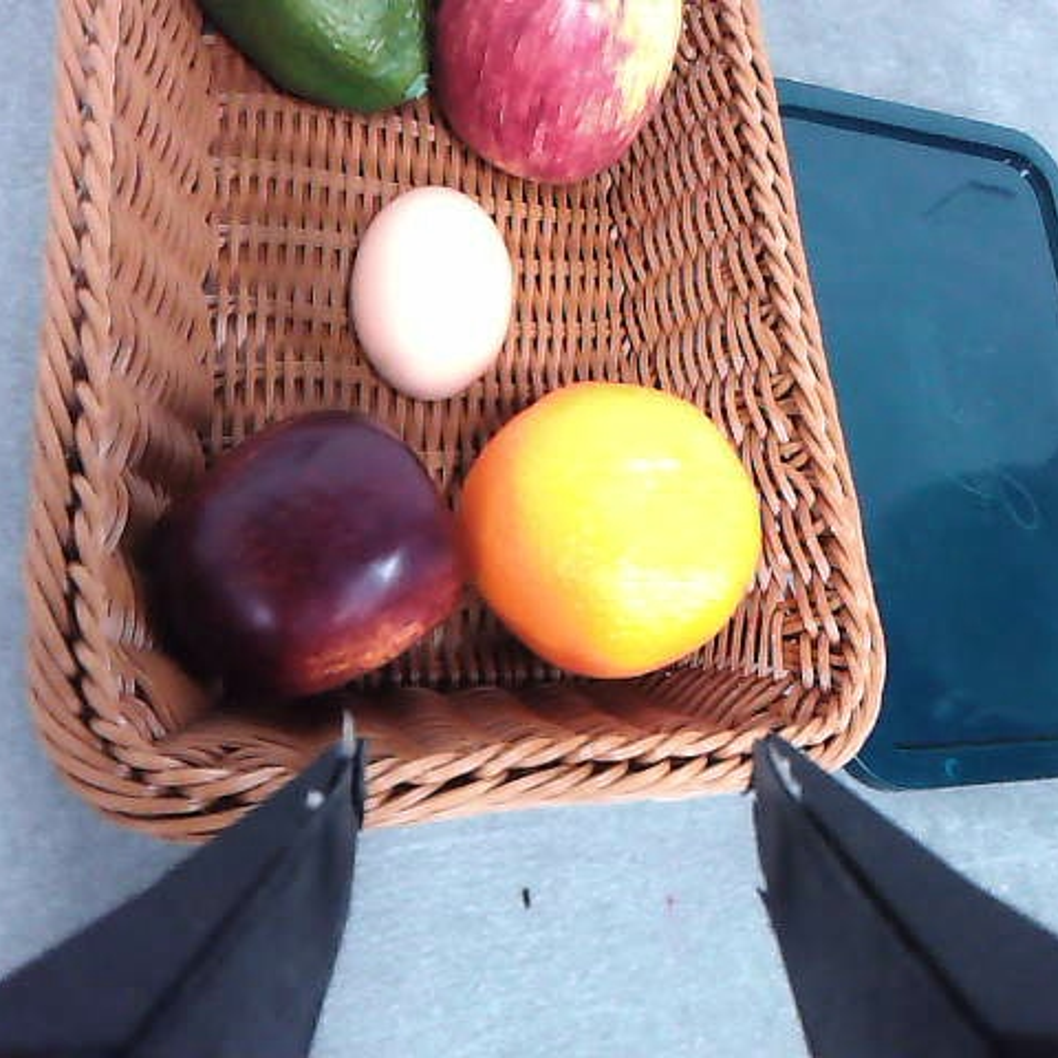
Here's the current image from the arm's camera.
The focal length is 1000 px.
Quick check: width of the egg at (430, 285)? 44 mm.
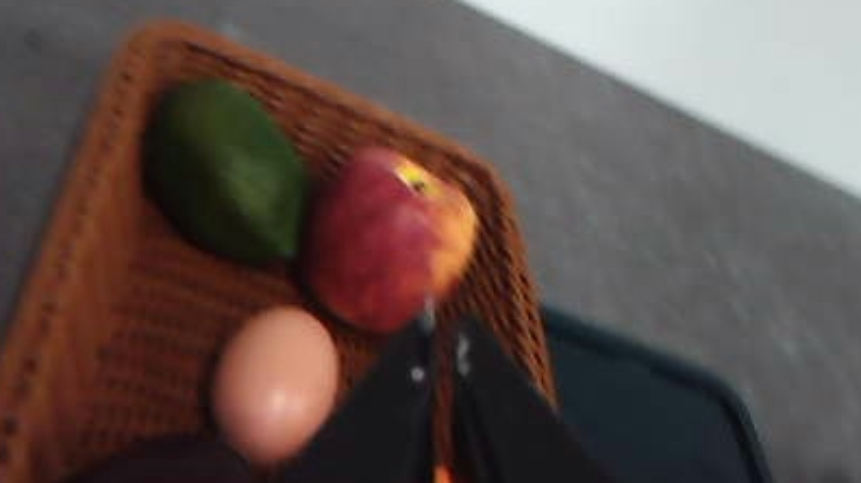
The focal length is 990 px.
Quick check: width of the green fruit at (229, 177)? 65 mm.
